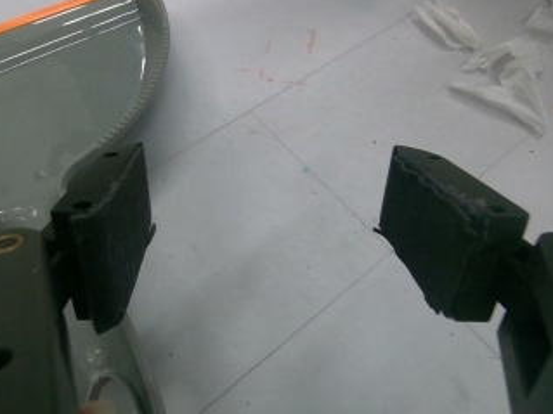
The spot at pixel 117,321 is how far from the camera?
8.2 centimetres
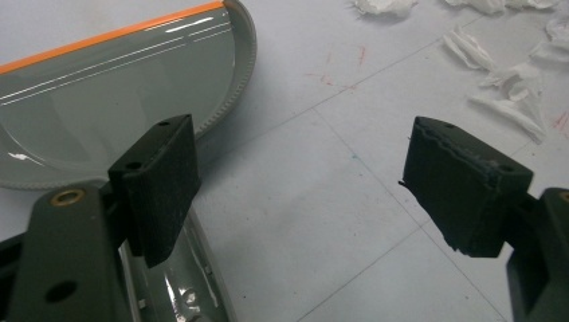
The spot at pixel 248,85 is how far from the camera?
19.2 centimetres
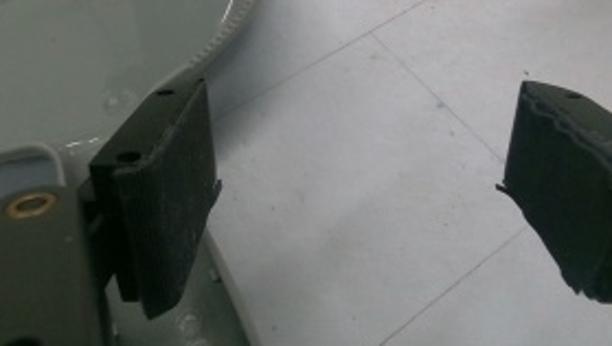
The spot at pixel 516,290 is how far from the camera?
13.3 centimetres
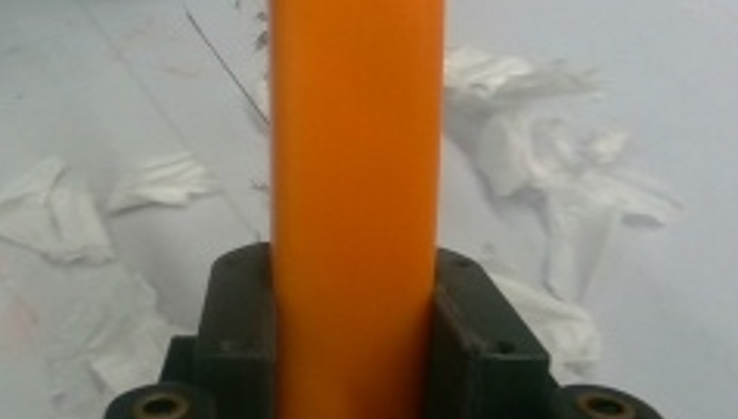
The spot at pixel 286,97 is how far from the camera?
8.6 centimetres
